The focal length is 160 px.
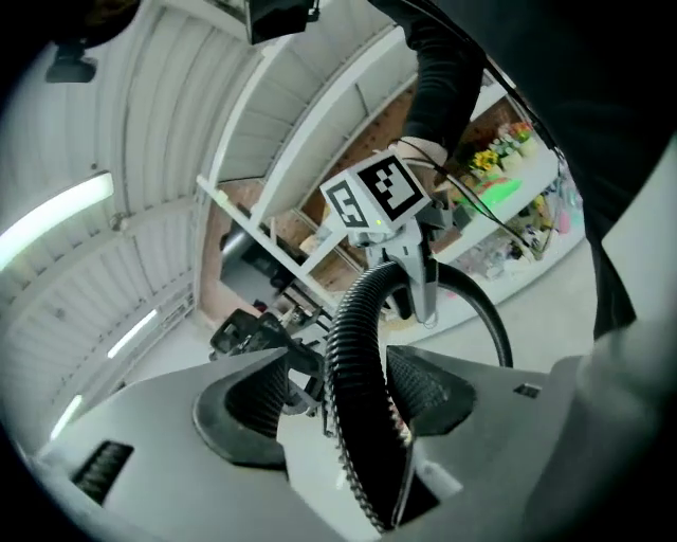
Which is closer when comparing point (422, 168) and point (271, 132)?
point (422, 168)

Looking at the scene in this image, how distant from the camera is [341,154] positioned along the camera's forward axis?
1.075 meters

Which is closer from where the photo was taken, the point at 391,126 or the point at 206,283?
the point at 391,126

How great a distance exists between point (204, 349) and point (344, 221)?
5209 millimetres

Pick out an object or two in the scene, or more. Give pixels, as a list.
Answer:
- hose (354, 359)

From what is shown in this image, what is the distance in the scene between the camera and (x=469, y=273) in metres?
0.860

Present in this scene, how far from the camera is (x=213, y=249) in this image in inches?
84.80

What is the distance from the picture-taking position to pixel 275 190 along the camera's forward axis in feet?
2.480

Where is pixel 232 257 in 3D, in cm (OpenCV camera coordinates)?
(-105.9, -11.2, 141.9)

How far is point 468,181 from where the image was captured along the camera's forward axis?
2.243ft

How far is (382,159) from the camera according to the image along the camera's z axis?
12.2 centimetres

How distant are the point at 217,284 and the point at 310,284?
268.3 cm

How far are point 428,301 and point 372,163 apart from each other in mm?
152

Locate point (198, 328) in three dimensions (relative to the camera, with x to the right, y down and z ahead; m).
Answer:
(-3.896, 1.659, 3.447)

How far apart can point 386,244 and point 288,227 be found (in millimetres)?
1579

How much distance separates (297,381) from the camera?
92.9 centimetres

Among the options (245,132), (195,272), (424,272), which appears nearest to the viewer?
(424,272)

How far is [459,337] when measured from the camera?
878mm
